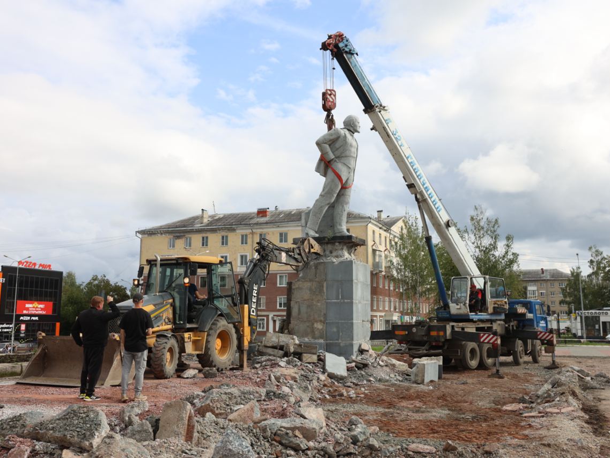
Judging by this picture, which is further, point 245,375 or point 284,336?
point 284,336

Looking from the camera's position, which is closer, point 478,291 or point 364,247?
point 478,291

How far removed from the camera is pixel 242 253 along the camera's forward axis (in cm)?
5413

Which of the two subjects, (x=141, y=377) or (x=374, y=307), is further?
(x=374, y=307)

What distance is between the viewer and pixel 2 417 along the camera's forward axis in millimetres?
6243

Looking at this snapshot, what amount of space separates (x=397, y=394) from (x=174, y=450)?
21.2ft

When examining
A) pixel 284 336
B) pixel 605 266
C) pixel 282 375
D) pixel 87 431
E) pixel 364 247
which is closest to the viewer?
pixel 87 431

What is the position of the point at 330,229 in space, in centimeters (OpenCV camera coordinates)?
(70, 0, 1526)

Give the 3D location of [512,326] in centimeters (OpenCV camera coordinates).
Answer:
(705, 333, 1913)

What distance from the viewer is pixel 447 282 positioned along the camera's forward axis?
42.6 metres

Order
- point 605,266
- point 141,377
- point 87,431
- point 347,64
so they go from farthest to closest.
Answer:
point 605,266, point 347,64, point 141,377, point 87,431

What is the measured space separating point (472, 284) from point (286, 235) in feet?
117

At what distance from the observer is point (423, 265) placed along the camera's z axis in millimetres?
46435

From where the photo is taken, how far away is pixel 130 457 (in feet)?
16.6

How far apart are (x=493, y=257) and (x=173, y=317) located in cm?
3091

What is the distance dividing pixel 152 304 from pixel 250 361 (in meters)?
3.54

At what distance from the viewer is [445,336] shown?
16.0m

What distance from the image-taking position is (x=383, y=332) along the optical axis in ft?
55.8

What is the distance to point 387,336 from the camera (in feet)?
56.0

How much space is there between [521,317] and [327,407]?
1244 cm

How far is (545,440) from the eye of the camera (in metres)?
7.09

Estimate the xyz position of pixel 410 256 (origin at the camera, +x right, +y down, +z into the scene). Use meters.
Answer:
(8.71, 2.26, 46.24)

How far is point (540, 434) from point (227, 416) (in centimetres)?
412
